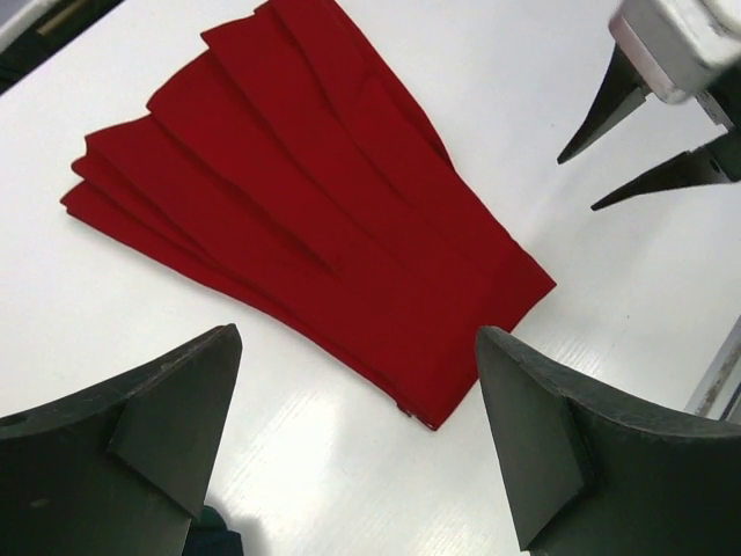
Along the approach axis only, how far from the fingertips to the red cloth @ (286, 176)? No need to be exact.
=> 26 centimeters
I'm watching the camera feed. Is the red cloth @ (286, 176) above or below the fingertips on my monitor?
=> above
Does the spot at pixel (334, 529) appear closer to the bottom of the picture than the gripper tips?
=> yes
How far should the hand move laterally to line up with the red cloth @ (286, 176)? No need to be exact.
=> left by 7 centimeters
